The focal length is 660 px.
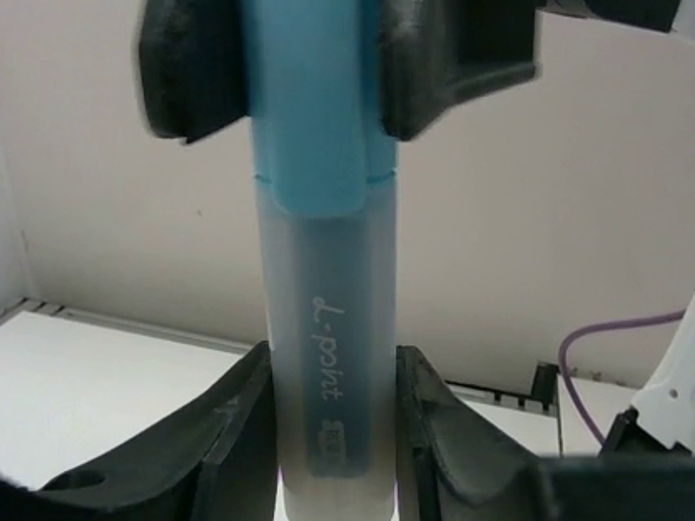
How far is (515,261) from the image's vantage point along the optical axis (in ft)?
2.540

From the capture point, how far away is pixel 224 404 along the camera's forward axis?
105 millimetres

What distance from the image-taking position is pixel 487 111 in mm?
715

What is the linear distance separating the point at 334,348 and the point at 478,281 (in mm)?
700

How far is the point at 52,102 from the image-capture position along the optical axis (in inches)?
32.13

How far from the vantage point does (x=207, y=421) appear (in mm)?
97

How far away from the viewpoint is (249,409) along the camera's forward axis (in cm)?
10.5

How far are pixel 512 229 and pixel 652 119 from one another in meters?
0.188

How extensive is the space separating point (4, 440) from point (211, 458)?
66.0cm

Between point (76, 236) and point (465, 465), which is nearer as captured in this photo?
point (465, 465)

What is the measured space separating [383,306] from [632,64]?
65.9cm

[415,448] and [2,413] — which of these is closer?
[415,448]

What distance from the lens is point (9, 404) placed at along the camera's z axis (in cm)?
68.9

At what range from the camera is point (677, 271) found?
0.739 meters

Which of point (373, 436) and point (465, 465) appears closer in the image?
point (465, 465)

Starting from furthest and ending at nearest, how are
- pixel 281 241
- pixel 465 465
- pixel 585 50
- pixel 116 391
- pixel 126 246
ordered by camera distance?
pixel 126 246
pixel 116 391
pixel 585 50
pixel 281 241
pixel 465 465

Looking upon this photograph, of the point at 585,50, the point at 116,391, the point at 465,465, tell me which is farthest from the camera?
the point at 116,391

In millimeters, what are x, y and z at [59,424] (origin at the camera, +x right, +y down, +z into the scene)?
(-296, 169, 668)

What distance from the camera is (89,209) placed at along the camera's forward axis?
33.99 inches

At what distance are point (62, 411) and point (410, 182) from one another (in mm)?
457

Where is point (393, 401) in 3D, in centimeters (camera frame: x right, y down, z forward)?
(0.9, 2.7, 12.6)

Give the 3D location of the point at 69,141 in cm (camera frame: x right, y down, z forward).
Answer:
(-35.0, -15.0, 83.2)
